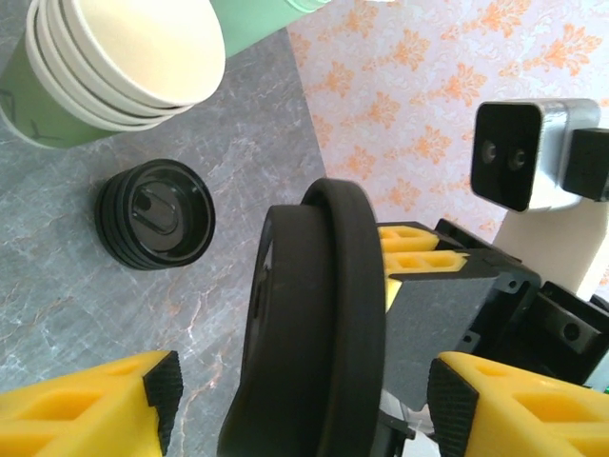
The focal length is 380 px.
From where the picture was taken, the point at 43,361 is about 27 centimetres away.
In camera coordinates, the point at 572,131 has a depth of 13 centimetres.
From the lens, the point at 96,245 is about 31 centimetres away.
The depth of the point at 317,33 is 62 centimetres.
The distance from the camera to the point at 442,49 comes out to 53 centimetres.
The depth at the point at 442,170 is 58 centimetres.
